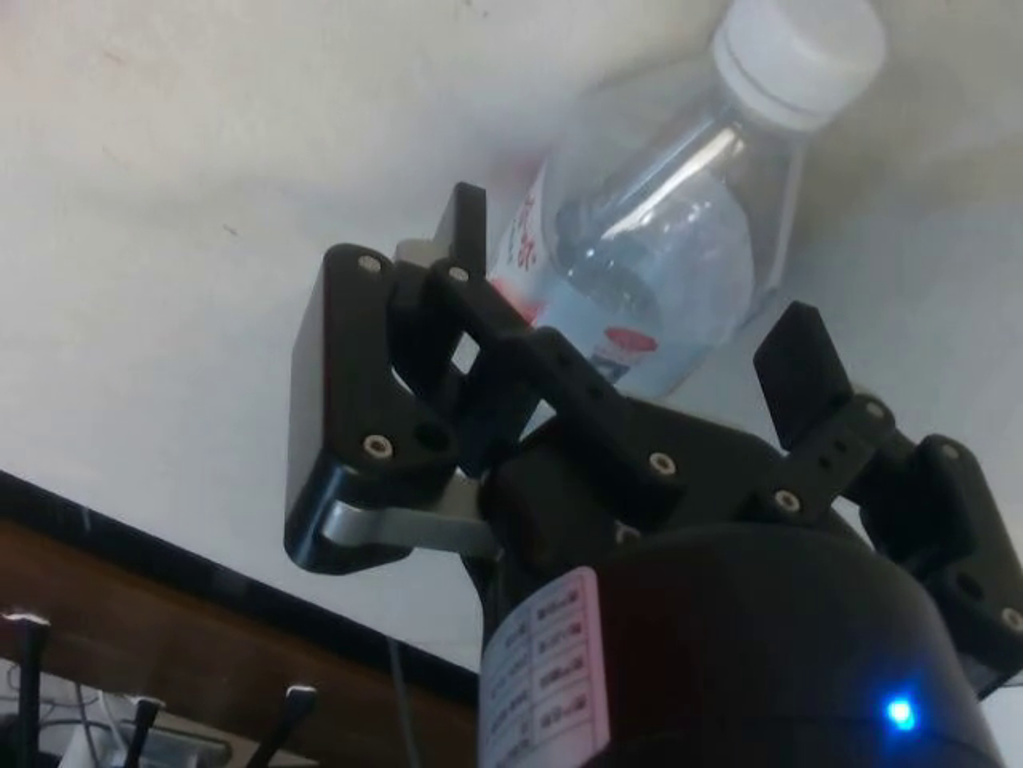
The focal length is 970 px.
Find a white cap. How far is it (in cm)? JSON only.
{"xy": [796, 60], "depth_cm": 19.1}
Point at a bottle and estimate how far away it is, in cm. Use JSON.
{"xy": [644, 244], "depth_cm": 22.3}
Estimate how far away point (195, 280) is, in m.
0.355
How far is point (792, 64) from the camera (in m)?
0.192
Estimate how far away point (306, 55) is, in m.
0.263
